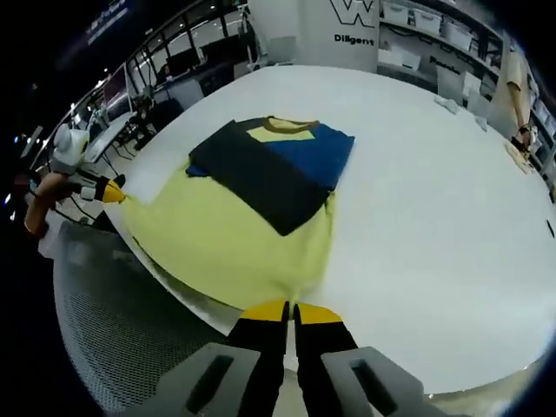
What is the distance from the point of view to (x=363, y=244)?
221 mm

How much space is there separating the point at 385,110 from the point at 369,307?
0.518 m

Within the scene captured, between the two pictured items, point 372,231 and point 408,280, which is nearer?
point 408,280

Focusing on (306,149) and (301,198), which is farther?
(306,149)

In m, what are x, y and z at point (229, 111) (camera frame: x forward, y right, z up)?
(0.493, -0.186, 0.339)

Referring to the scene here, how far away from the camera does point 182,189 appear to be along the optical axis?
313 mm

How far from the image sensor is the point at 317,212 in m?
0.253

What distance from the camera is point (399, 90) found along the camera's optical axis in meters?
0.537

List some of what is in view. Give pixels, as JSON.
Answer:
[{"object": "white sign", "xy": [352, 27]}]

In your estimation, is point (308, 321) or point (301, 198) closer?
point (308, 321)

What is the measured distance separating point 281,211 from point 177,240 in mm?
164

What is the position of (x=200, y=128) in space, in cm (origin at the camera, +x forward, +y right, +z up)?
(46.2, -26.6, 27.2)

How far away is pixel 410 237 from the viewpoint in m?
0.216

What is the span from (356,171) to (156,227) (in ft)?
1.153

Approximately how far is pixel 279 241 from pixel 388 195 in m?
0.184

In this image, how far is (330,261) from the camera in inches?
8.47

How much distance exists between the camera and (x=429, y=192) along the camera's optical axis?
25.1cm

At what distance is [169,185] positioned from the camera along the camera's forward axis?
12.99 inches
